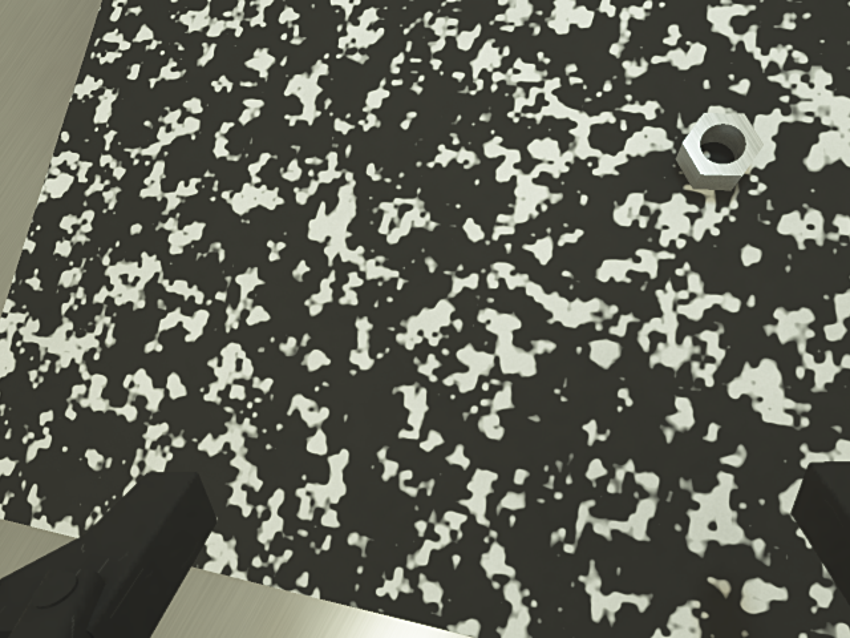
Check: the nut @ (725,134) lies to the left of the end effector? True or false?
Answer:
false
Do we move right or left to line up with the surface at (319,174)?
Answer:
left
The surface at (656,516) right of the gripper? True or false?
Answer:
true
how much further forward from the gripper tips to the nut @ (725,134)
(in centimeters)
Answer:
9.8 cm
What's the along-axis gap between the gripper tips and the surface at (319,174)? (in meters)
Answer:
0.116 m
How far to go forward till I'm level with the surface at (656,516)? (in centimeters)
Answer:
3.6 cm
